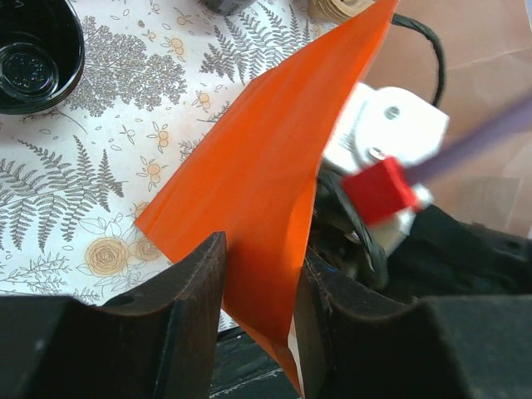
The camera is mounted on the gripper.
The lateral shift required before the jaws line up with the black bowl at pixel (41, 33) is 16.7 cm left.
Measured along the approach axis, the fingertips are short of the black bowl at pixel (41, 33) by 17.6 cm.
